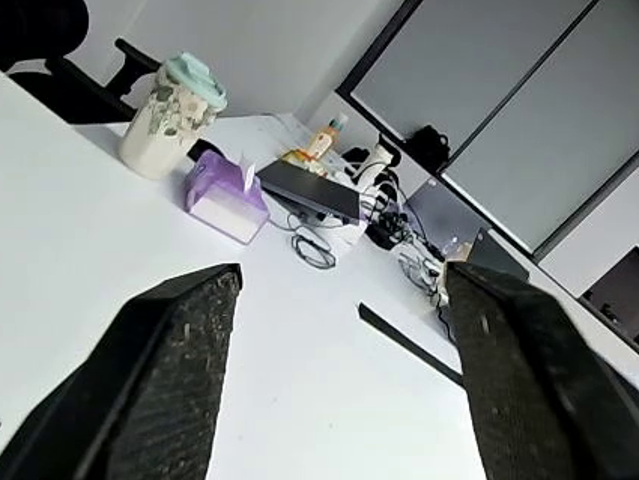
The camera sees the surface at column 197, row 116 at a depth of 0.568 m.
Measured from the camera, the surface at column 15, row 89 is 0.550 m away.
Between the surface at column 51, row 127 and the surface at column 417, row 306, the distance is 0.758 m.
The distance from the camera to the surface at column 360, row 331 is 0.679 m.
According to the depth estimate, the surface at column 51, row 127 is 0.540 m from the camera.
